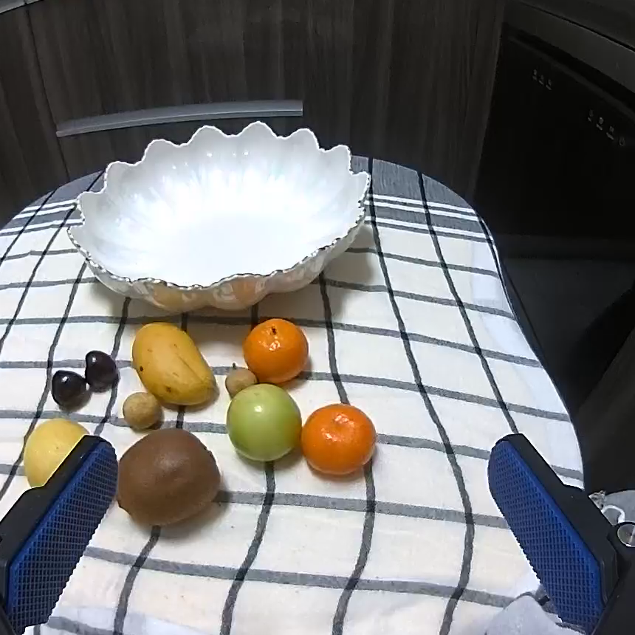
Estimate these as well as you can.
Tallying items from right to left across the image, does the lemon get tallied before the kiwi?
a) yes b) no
b
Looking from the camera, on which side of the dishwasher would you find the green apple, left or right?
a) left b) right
a
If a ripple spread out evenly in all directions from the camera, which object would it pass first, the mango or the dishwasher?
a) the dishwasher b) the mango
b
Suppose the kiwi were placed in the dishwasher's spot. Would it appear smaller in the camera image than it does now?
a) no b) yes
b
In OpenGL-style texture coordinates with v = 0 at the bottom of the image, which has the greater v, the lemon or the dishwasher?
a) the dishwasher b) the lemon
a
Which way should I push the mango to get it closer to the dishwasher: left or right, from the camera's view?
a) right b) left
a
